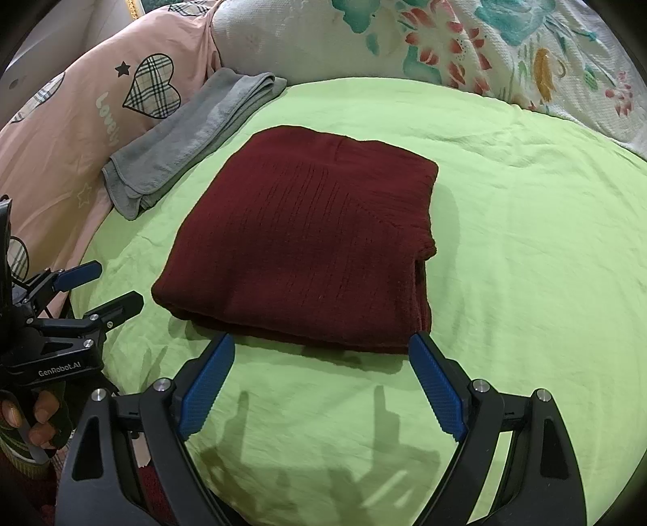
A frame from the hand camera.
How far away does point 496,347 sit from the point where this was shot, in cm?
15.0

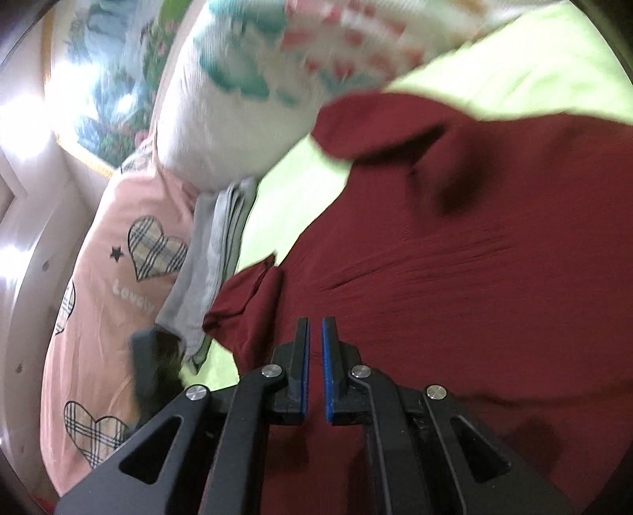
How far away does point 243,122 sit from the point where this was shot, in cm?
45.7

